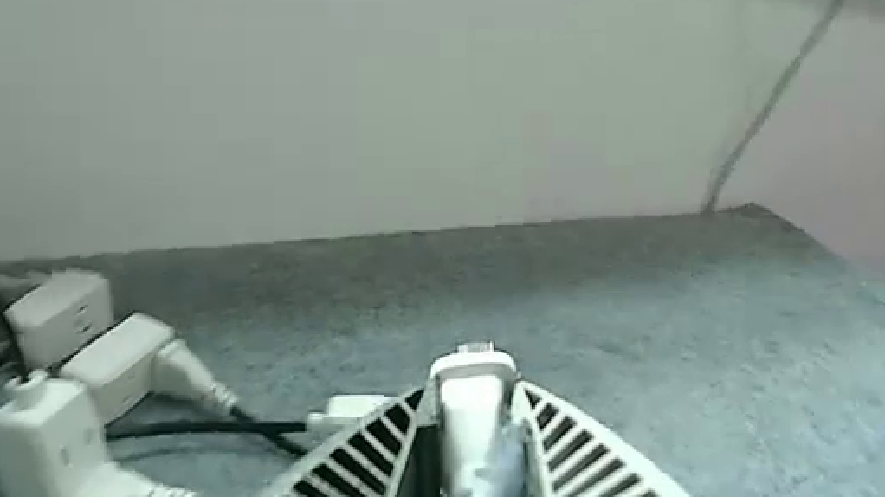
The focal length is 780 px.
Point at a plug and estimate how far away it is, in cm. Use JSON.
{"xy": [63, 314], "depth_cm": 34.5}
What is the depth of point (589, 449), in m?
0.11
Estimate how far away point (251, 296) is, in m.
0.44
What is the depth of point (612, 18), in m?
0.58
